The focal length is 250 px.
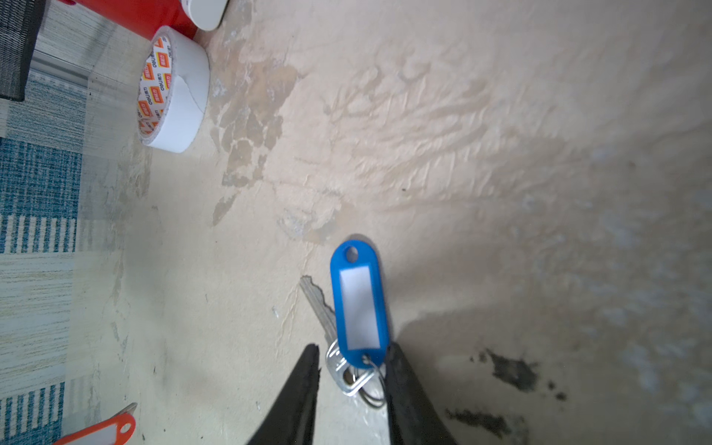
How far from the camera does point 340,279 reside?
0.356 feet

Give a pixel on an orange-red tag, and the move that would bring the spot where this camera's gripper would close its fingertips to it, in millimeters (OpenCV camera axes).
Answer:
(100,429), offset (-191, 100, 96)

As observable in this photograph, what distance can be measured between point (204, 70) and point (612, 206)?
0.254m

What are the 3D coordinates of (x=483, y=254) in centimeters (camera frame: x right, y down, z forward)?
(4.4, 1.1, 8.3)

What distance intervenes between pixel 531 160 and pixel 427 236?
0.039 m

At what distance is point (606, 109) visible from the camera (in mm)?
68

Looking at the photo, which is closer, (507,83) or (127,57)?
(507,83)

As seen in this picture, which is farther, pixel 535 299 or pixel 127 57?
pixel 127 57

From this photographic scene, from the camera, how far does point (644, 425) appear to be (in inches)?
2.40

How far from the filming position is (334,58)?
0.415 feet

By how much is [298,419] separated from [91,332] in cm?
51.3

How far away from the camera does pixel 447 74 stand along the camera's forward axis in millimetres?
93

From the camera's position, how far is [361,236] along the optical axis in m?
0.111

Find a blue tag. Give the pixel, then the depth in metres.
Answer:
(358,304), 0.104 metres

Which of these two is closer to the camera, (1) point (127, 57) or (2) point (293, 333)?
(2) point (293, 333)

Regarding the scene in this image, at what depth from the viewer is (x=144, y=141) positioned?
21.4cm

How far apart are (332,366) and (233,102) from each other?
0.173 meters

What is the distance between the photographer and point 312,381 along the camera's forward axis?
80 mm

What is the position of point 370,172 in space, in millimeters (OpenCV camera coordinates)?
(8, -19, 110)
